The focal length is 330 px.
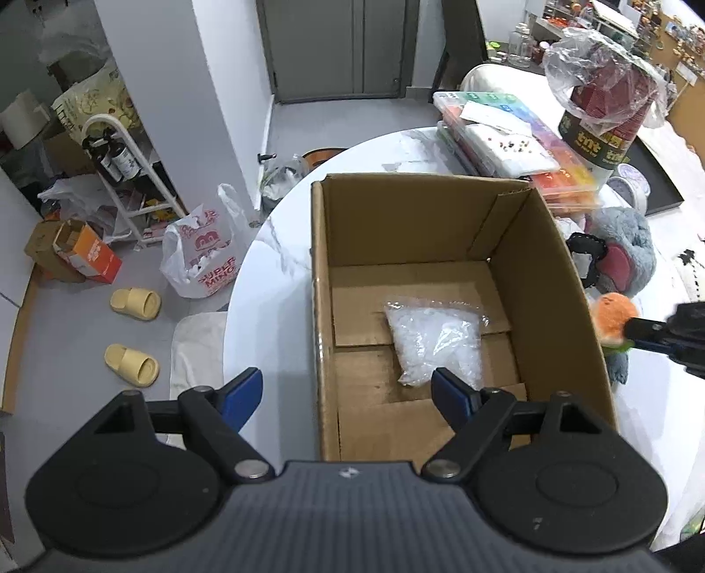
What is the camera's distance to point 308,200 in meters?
0.322

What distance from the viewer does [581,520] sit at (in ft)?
0.118

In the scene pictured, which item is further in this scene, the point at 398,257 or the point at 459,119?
the point at 459,119

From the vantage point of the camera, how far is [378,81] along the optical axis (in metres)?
1.552

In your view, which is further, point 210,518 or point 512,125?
point 512,125

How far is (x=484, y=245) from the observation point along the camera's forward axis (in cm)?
25.1

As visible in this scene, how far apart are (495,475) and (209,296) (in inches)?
43.58

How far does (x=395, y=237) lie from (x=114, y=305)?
1174mm

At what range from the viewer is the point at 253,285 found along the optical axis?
0.903ft

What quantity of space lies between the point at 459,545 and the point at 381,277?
0.760 ft

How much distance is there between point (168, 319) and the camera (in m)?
1.008

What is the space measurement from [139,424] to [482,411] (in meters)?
0.093

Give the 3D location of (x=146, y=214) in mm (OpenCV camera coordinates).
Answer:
(-788, -314, 1088)

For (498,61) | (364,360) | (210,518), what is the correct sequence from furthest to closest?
(498,61) > (364,360) > (210,518)

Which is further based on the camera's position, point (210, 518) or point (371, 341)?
point (371, 341)

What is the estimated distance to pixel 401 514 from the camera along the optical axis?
4.7 cm

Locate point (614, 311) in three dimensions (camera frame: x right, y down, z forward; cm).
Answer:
(22.2, 1.4, 20.7)

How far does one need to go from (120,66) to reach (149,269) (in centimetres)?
77.8

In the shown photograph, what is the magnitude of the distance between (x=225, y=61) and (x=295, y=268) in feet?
2.858

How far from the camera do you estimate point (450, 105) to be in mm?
316

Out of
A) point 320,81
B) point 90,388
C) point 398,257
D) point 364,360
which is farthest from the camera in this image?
point 320,81

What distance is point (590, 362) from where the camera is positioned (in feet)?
0.482

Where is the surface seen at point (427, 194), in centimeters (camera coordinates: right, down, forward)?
(5.2, -6.6, 20.5)
